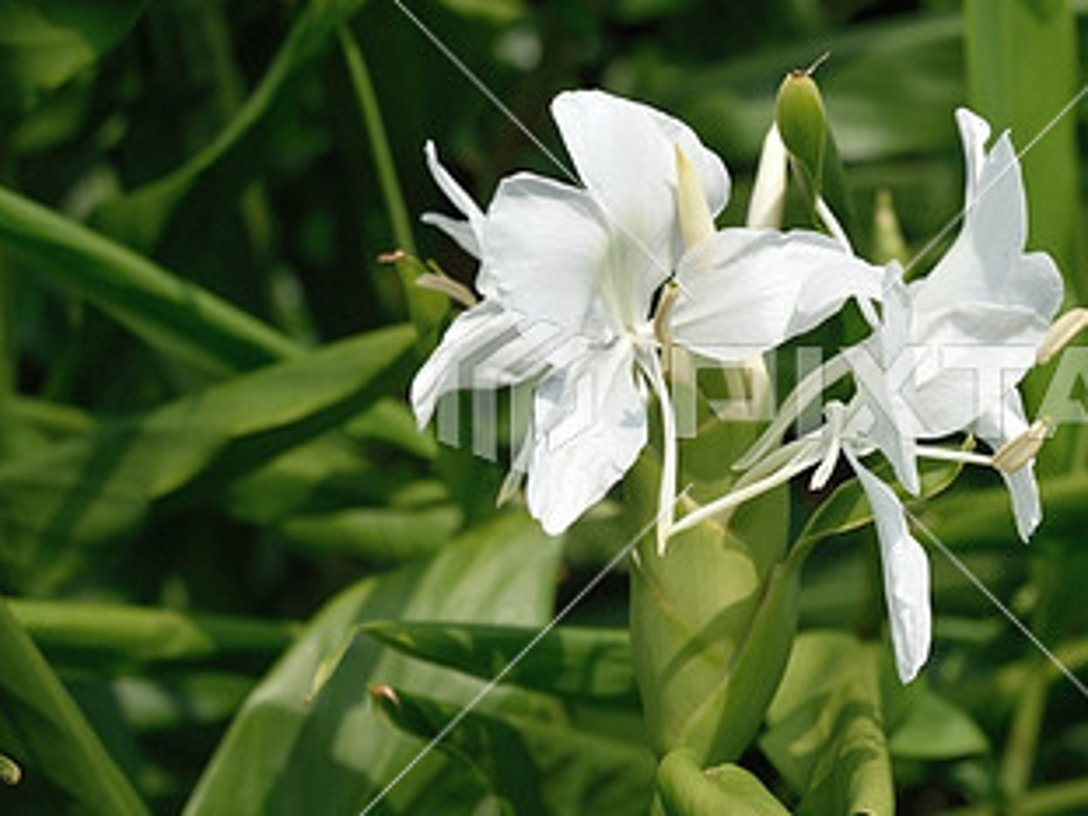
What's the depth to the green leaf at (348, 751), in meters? Maybe 0.78 meters.
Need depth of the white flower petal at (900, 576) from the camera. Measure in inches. I'd say 25 inches.
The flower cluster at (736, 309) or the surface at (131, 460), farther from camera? Farther: the surface at (131, 460)
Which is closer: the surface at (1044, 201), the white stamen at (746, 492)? The white stamen at (746, 492) is in front.
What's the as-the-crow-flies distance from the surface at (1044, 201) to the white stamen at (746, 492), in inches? That's roughly 10 inches.
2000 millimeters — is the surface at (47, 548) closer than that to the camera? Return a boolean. true
